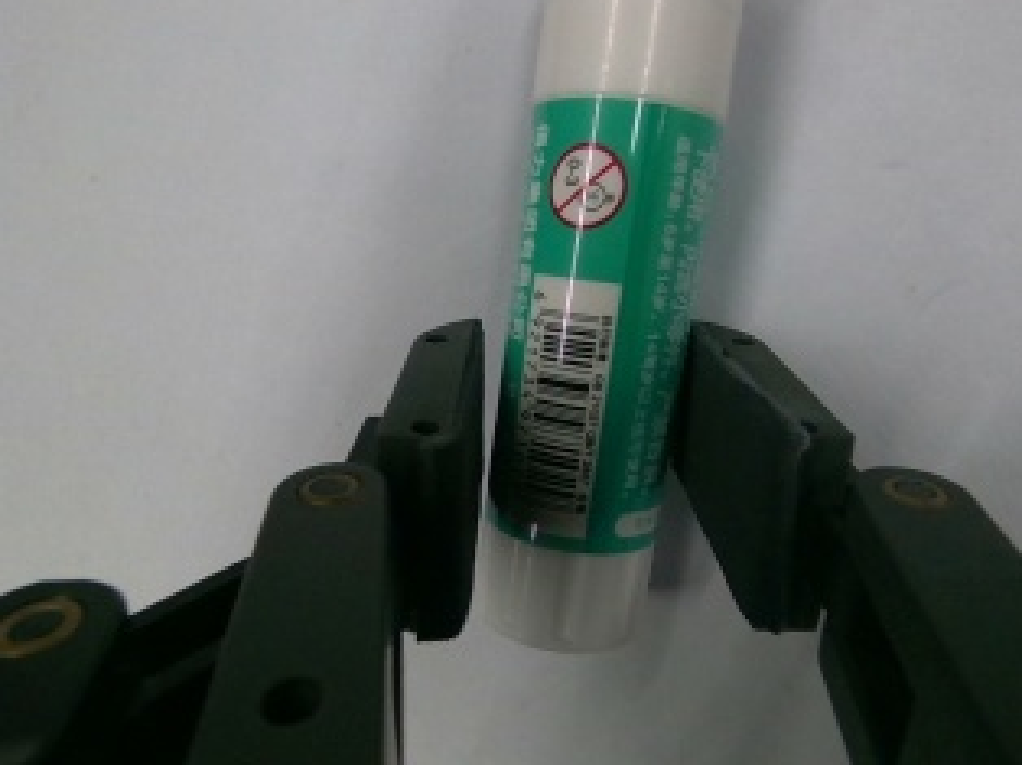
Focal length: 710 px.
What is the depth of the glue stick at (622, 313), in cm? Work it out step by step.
Actual size ≈ 2.1 cm
Endpoints: (516, 298), (687, 323)
Size in pixels = √((687 - 516)² + (323 - 298)²) = 173 px
Depth = focal length · actual size / size in pixels = 710 · 2.1 / 173 = 8.6 cm
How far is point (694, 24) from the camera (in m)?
0.09
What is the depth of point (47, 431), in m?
0.15
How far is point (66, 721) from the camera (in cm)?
4.7
